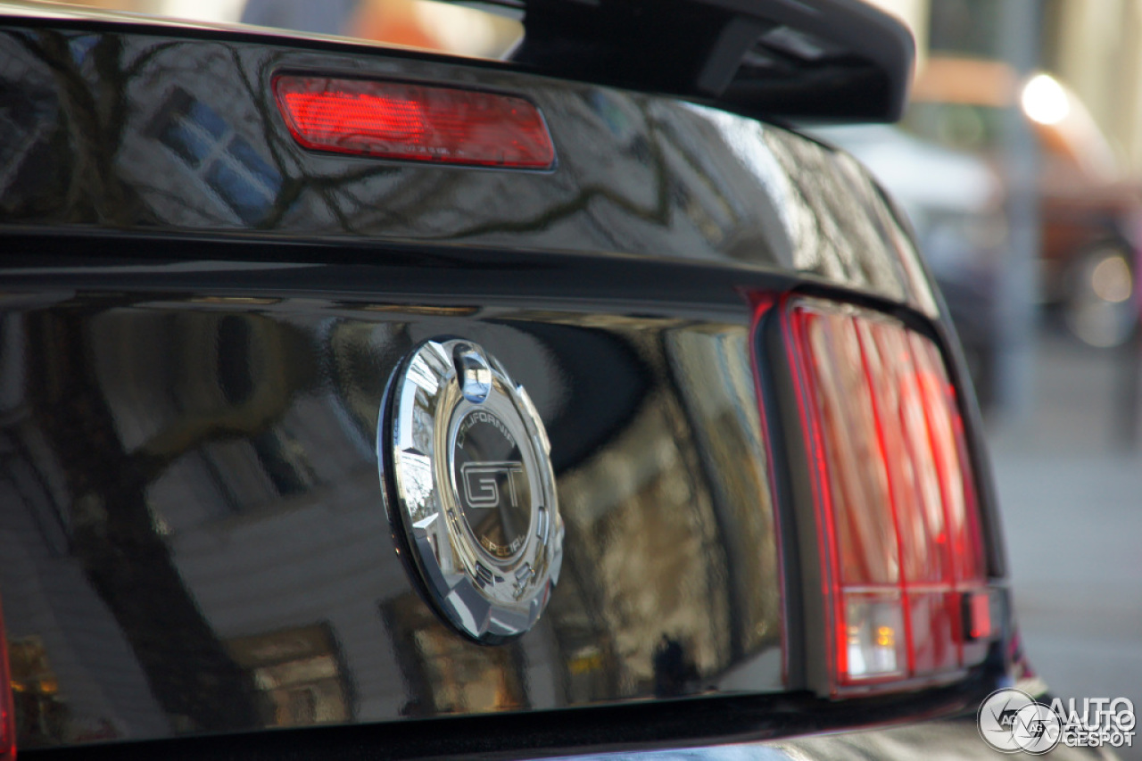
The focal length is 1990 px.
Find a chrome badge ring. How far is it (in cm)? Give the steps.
Location: (471, 489)
Edges: (434, 341), (509, 638)
Apparent span = √((509 − 434)² + (638 − 341)²) = 306 px
Actual span ≈ 16.1 cm
Distance = focal length × actual span / apparent span = 1990 × 16.1 / 306 = 104.7 cm
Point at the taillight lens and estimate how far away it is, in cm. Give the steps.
Location: (889, 495)
Edges: (848, 306), (924, 676)
Apparent span = √((924 − 848)² + (676 − 306)²) = 378 px
Actual span ≈ 22.9 cm
Distance = focal length × actual span / apparent span = 1990 × 22.9 / 378 = 120.6 cm
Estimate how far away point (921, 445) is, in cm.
124.6
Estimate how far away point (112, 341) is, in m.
0.96
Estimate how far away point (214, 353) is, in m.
0.98
